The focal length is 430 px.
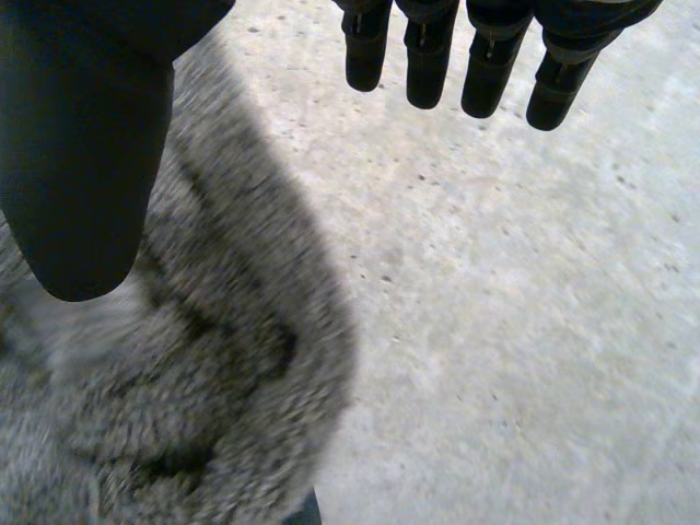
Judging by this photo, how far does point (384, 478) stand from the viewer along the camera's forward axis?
593mm

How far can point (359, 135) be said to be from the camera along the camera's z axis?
1.881 ft

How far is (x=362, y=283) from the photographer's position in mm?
581

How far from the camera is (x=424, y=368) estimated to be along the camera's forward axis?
23.24 inches

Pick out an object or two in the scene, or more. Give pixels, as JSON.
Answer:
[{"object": "grey fuzzy cloth", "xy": [164, 404]}]

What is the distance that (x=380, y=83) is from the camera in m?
0.57

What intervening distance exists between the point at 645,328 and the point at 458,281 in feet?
0.93

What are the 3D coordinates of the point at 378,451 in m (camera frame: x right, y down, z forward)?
(0.045, 0.264, 0.591)

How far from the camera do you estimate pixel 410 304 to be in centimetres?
58.6

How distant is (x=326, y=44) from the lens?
56.7 cm

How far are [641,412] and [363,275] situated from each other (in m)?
0.45

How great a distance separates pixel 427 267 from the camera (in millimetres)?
585

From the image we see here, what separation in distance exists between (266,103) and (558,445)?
622 millimetres

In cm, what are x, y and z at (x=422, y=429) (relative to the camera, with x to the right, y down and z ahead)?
(10.6, 23.5, 59.3)

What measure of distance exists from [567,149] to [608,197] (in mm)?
90
